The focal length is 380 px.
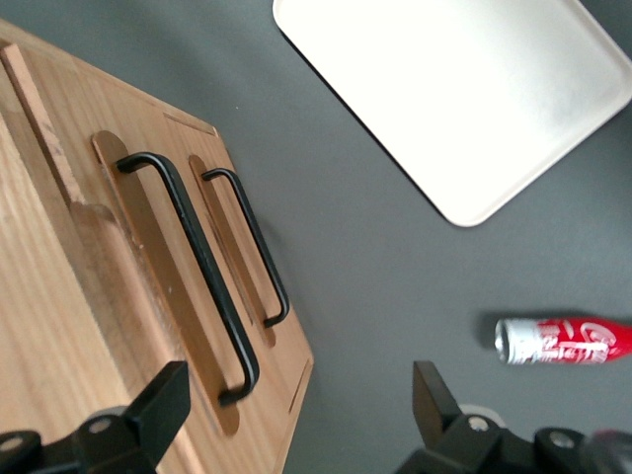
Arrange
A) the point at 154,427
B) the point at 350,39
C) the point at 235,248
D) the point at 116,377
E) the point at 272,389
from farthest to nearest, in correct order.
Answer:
the point at 350,39, the point at 235,248, the point at 272,389, the point at 116,377, the point at 154,427

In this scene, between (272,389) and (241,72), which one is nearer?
(272,389)

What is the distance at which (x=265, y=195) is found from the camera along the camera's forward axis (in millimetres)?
505

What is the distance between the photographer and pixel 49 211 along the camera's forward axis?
18.0cm

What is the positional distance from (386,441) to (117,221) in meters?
0.482

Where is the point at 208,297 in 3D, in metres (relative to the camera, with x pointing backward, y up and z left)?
(-0.281, -0.045, 0.083)

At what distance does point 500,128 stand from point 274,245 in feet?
1.050

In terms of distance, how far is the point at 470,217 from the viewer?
477 millimetres

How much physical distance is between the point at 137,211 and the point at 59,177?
0.047m

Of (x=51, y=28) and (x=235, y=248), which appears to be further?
(x=51, y=28)

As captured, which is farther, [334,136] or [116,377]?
[334,136]

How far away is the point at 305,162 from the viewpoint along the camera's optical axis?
1.617ft

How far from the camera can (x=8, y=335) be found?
188 mm

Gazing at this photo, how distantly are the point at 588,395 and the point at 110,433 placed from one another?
0.586 meters

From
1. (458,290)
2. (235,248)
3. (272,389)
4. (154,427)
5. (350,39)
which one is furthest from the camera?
(458,290)

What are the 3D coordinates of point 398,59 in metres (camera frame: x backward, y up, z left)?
(-0.461, 0.217, -0.095)

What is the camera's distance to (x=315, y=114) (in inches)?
19.01

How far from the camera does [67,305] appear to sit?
0.183m

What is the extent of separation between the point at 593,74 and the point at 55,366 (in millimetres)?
579

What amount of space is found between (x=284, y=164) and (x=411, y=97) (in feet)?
0.585

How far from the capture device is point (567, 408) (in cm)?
49.7

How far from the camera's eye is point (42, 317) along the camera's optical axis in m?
0.185

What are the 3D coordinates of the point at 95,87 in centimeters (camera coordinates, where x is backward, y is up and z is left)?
(-24.9, 9.9, 14.9)
